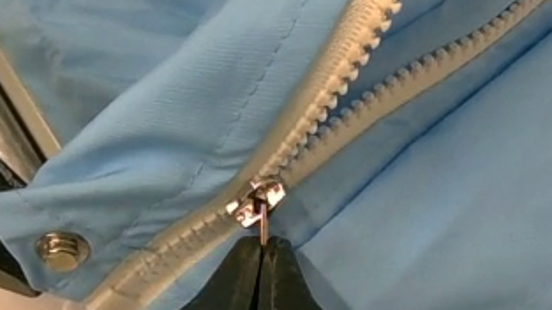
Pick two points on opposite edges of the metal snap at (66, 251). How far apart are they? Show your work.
Actual span ≈ 1.0 cm
Edge pixels: (37, 251), (89, 251)
Span in the image = 89 - 37 = 52 px
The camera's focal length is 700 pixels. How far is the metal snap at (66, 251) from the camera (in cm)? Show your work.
Distance from the camera = focal length * actual span / span in the image = 700 * 1.0 / 52 = 13.5 cm
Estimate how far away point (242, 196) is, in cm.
14.3
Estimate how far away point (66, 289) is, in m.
0.152
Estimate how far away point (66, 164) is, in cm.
13.7
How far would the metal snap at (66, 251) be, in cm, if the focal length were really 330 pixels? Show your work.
Distance from the camera = focal length * actual span / span in the image = 330 * 1.0 / 52 = 6.3 cm
